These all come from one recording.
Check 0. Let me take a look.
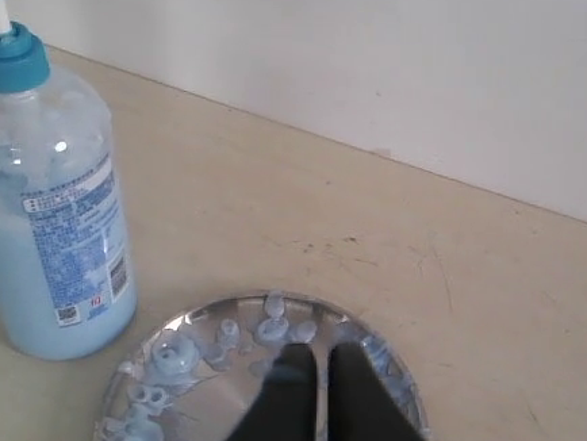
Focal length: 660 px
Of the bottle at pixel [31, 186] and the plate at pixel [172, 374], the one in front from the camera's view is the bottle.
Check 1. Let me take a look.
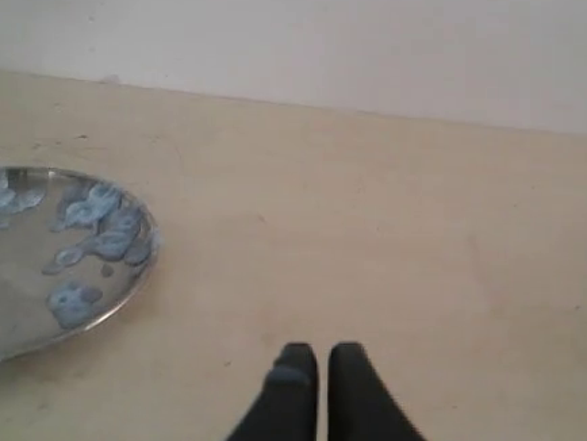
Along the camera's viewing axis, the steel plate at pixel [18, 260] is 17.7 inches out.
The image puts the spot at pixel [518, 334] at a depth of 16.4 inches.
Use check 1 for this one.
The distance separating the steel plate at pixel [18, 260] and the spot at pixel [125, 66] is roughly 12.0 inches.
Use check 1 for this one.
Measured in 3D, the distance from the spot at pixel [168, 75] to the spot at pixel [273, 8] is 5.3 inches.
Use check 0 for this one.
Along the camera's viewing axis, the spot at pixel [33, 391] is 17.8 inches out.
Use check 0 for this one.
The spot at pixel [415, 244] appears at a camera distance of 22.6 inches.
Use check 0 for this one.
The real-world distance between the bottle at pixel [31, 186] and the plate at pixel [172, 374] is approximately 6.6 inches.
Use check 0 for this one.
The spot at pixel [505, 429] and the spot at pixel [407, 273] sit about 5.8 inches from each other.
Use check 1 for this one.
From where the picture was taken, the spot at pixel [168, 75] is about 27.3 inches away.
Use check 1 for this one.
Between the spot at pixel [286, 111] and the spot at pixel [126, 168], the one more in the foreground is the spot at pixel [126, 168].
